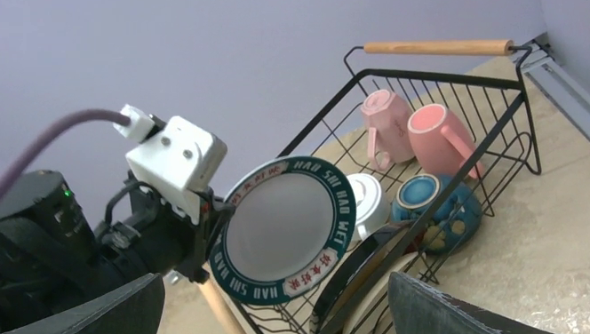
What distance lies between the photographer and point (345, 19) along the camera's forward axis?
732 millimetres

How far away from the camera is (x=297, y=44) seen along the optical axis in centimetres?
76.1

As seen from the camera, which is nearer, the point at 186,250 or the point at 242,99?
the point at 186,250

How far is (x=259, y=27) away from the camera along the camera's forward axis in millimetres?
741

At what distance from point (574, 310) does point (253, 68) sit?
644mm

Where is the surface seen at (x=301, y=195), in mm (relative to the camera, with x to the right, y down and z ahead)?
(8, 36, 482)

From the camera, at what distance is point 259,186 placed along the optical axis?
44.3 centimetres

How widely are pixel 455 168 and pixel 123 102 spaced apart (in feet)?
2.27

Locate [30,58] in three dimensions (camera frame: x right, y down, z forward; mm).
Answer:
(-549, -226, 779)

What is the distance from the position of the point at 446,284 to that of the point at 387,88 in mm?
389

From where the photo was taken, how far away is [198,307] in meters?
0.77

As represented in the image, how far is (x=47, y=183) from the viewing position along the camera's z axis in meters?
0.23

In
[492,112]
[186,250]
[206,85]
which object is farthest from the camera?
[206,85]

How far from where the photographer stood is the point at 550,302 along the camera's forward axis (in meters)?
0.43

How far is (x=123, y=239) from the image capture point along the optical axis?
275mm

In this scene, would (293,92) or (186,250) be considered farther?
(293,92)

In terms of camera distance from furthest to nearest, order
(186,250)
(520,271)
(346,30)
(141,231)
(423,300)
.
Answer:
(346,30) → (520,271) → (186,250) → (141,231) → (423,300)

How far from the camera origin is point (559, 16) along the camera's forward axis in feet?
2.16

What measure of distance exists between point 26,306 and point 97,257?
0.05m

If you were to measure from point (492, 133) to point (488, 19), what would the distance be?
39.2 centimetres

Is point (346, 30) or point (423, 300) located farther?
point (346, 30)

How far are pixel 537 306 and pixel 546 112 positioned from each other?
0.32 m

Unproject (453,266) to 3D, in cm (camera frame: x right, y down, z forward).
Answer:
(21.5, 13.6, 52.5)
